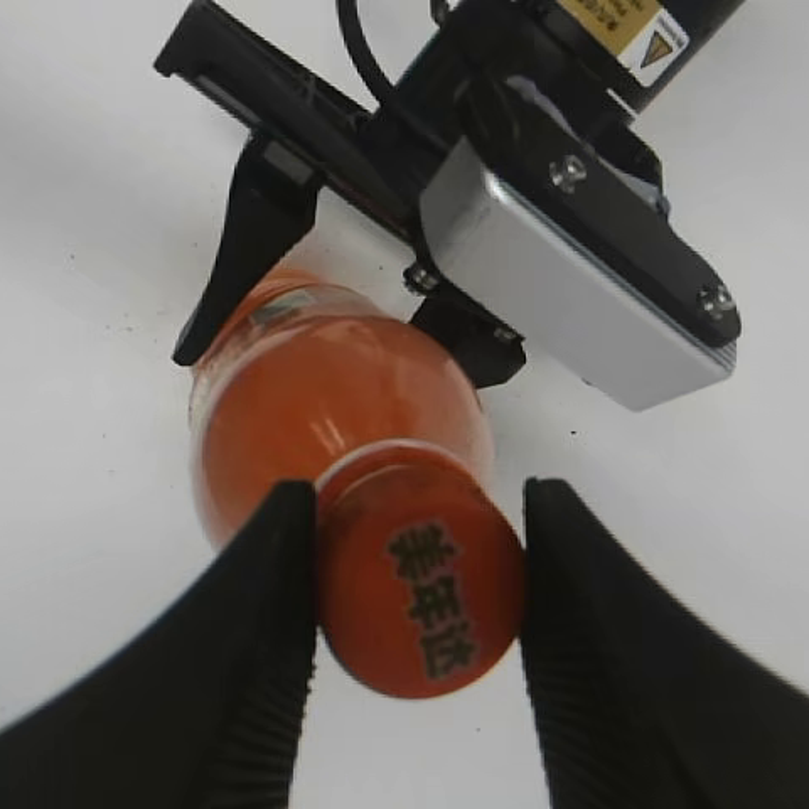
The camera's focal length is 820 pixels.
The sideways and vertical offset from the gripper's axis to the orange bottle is 1.8 cm left and 1.0 cm up.
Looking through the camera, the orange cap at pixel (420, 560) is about 10.8 cm away.
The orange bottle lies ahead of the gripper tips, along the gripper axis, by 3.5 cm.
